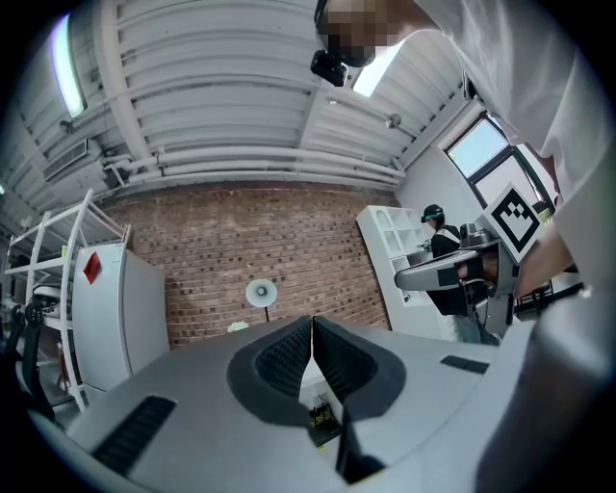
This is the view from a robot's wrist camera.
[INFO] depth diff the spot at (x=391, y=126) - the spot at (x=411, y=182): -0.92 m
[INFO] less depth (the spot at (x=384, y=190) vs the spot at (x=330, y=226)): the spot at (x=330, y=226)
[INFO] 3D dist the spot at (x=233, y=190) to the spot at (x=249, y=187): 0.19 m
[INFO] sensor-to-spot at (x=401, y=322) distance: 1.25 m
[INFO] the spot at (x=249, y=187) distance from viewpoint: 1.56 m
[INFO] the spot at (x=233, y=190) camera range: 1.47 m
